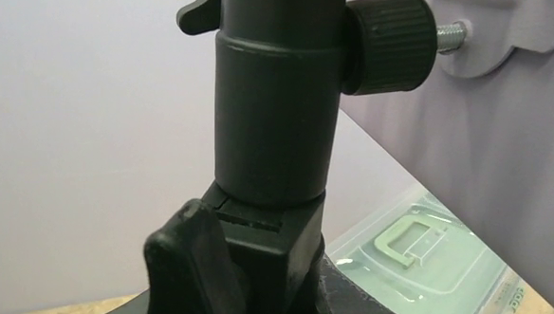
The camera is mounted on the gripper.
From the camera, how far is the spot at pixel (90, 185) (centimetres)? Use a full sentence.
The distance between the lens and the spot at pixel (90, 185) is 62 centimetres.
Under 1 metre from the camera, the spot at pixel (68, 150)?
Yes.
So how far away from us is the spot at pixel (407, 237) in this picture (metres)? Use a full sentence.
From the viewpoint of this photo, the spot at pixel (407, 237) is 0.55 metres away.
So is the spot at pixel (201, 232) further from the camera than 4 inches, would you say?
No.
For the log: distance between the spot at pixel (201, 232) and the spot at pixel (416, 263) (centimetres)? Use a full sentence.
Between the spot at pixel (201, 232) and the spot at pixel (416, 263), the distance is 48 centimetres.
